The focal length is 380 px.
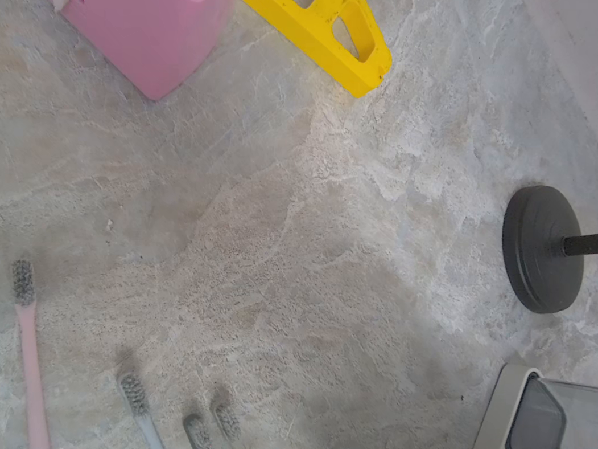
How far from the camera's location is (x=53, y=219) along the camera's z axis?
0.163 m

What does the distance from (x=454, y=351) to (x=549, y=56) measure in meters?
0.337

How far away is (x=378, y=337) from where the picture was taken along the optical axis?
0.281m

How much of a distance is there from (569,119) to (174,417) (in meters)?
0.510

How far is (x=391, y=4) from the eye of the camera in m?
0.340

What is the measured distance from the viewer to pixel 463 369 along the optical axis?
332 millimetres

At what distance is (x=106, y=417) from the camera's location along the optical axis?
0.163 m

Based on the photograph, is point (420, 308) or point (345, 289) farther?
point (420, 308)

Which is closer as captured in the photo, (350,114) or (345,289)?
(345,289)

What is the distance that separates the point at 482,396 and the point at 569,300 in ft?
0.448

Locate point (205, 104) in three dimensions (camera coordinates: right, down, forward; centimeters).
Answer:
(-5.7, -6.5, 22.3)

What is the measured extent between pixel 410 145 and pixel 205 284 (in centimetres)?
20.5

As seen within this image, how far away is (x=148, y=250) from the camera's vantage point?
0.620 feet

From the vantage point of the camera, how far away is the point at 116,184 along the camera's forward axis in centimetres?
18.4

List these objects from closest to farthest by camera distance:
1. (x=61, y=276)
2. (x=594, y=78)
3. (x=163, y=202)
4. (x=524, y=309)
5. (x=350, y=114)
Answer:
(x=61, y=276)
(x=163, y=202)
(x=350, y=114)
(x=524, y=309)
(x=594, y=78)

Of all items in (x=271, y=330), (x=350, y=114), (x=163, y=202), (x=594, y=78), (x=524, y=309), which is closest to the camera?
(x=163, y=202)

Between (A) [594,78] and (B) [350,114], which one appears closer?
(B) [350,114]

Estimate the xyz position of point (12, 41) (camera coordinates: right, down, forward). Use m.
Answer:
(-0.135, -0.082, 0.163)

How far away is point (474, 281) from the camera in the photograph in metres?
0.357

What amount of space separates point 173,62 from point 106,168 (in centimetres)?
5.9

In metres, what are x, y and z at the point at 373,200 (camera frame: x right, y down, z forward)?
(0.050, -0.015, 0.298)

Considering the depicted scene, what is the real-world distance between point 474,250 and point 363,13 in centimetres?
20.1

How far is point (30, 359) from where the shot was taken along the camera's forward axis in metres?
0.146
